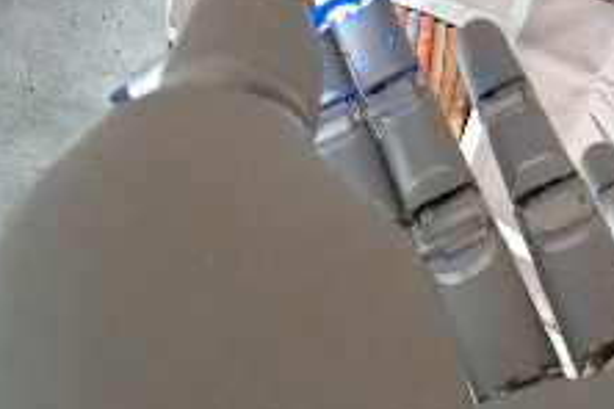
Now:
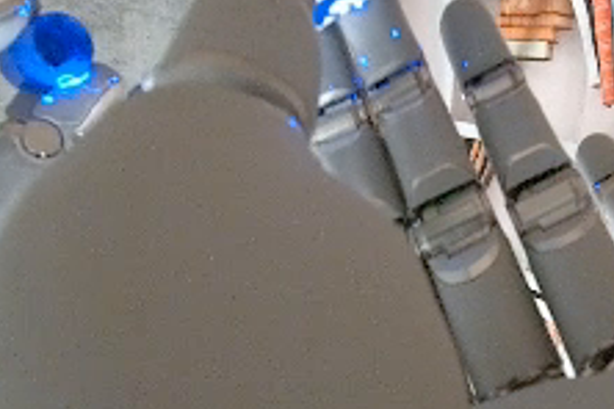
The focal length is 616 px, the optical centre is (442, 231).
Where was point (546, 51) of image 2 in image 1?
hidden
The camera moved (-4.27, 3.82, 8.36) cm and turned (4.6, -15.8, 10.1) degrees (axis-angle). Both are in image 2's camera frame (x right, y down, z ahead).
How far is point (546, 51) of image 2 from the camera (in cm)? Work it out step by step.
In image 1: hidden, so can't triangulate
Depth: about 61.8 cm
